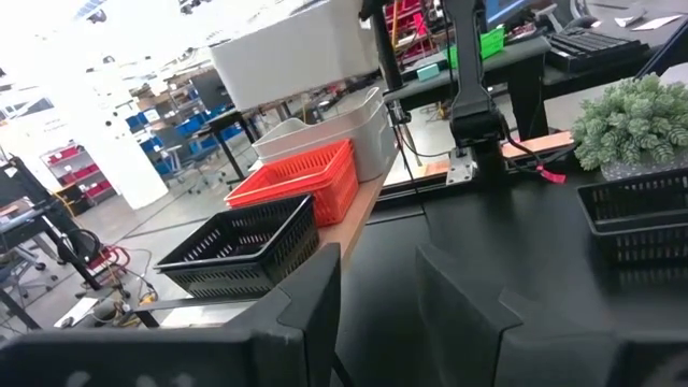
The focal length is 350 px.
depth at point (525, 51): 87 centimetres
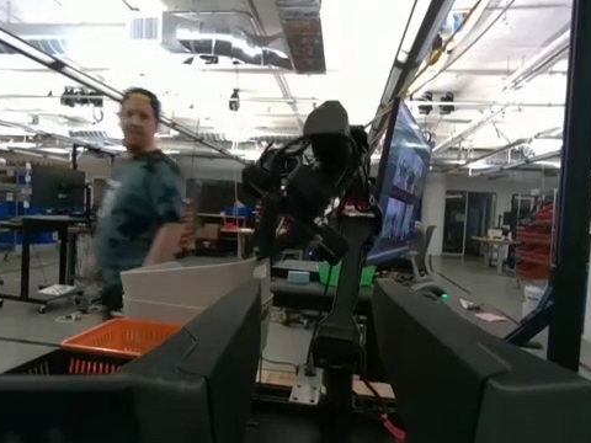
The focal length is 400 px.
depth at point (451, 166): 499 centimetres
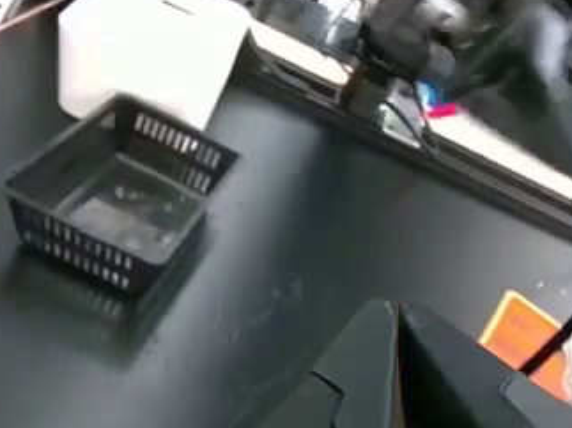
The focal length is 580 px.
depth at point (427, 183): 66 centimetres
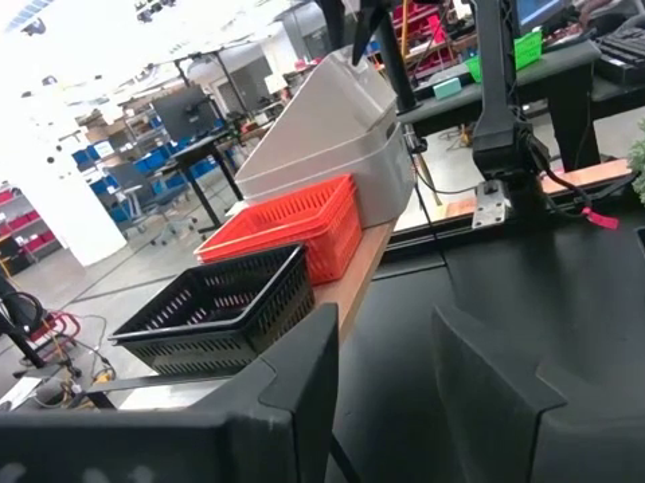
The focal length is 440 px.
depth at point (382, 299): 64 centimetres
